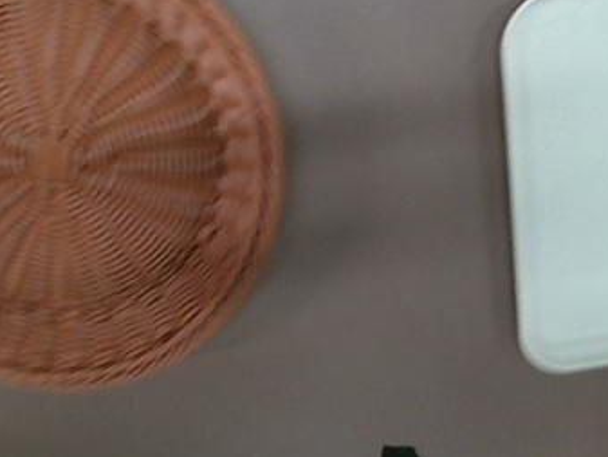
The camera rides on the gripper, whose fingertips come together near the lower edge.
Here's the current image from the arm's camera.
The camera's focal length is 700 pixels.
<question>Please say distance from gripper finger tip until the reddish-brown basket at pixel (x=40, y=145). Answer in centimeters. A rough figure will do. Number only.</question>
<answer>33</answer>
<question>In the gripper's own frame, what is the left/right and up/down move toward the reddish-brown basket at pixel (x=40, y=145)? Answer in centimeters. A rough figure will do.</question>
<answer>left 11, then up 6</answer>
